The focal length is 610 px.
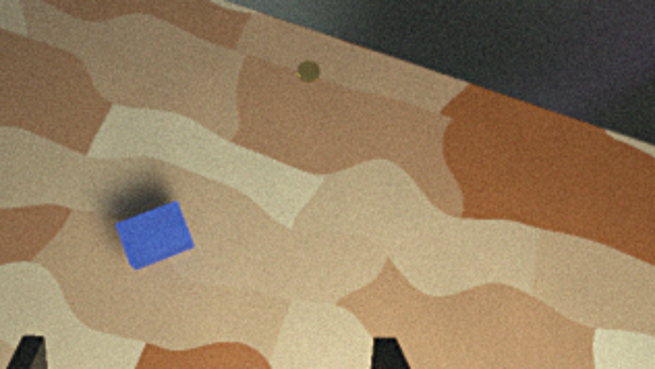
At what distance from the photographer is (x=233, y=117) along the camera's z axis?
49.3 cm

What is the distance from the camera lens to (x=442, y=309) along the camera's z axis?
48.5 centimetres

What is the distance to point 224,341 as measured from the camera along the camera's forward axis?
17.69 inches

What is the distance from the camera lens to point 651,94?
1534mm

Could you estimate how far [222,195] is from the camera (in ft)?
1.56

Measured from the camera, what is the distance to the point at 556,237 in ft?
1.69

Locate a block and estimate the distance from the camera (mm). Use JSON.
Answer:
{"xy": [154, 235], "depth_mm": 424}

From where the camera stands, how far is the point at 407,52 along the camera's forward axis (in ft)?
4.78

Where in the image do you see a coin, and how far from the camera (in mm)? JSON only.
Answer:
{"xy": [309, 71], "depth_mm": 512}
